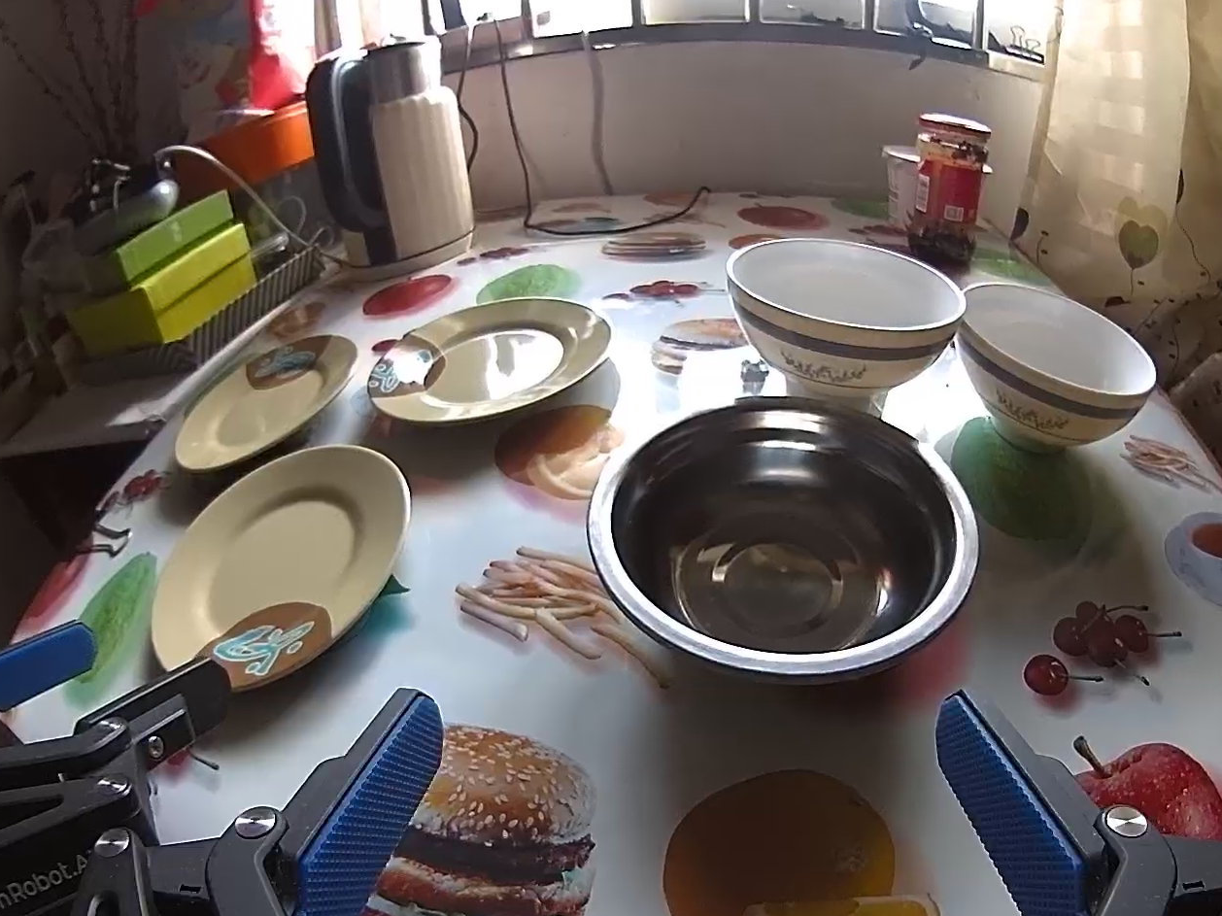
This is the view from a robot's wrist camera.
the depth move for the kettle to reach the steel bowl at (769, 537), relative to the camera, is closer
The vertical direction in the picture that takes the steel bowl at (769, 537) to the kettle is up.
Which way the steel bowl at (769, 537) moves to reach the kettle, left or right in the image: left.
